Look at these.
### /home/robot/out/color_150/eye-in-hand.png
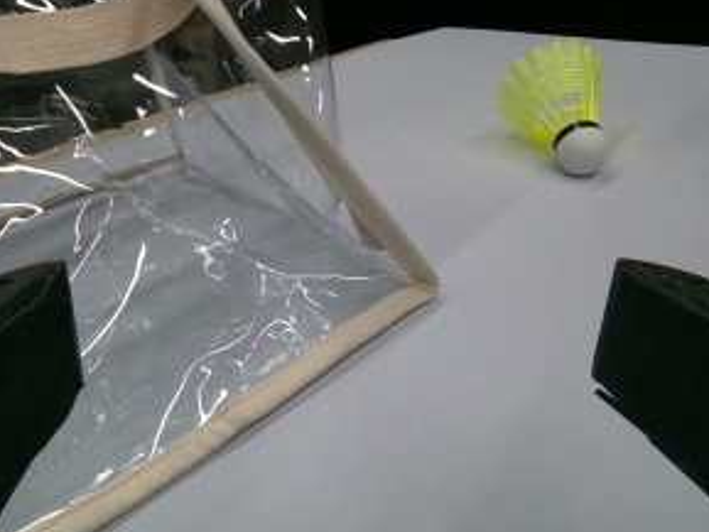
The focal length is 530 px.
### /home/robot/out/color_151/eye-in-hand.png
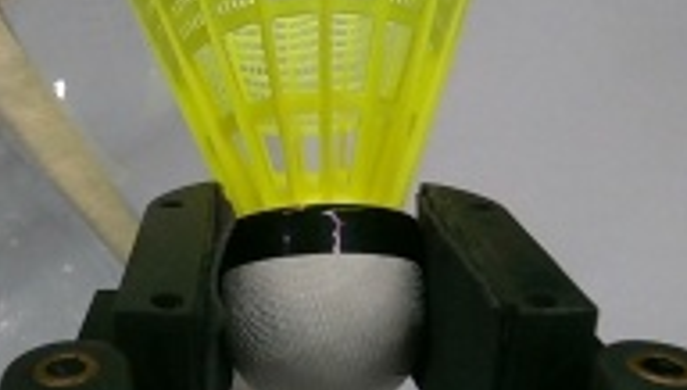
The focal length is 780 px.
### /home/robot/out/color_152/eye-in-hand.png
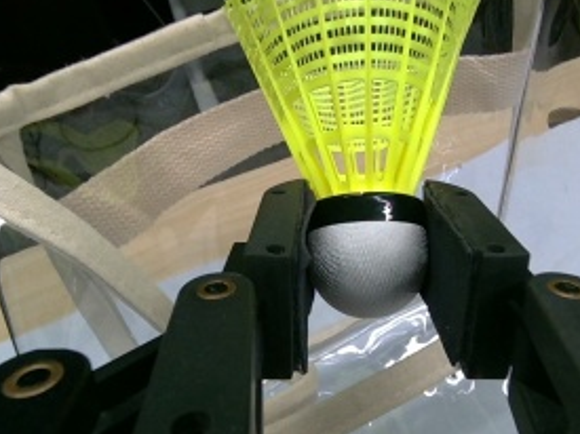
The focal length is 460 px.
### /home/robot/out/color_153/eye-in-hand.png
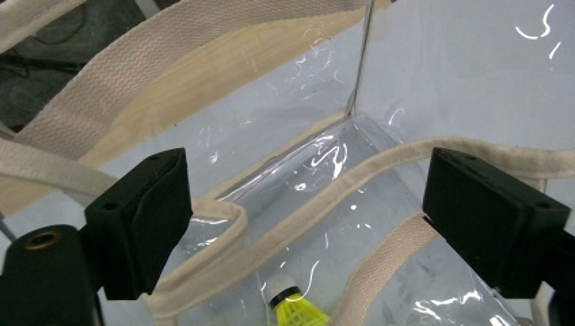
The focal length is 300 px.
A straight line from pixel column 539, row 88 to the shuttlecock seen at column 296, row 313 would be 338 millimetres long.
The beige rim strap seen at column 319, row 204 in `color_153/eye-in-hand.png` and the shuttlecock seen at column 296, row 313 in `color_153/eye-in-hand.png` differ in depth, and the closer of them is the beige rim strap.
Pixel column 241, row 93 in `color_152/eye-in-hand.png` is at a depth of 185 millimetres.
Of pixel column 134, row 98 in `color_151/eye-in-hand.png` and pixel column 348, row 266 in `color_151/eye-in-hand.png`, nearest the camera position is pixel column 348, row 266 in `color_151/eye-in-hand.png`.
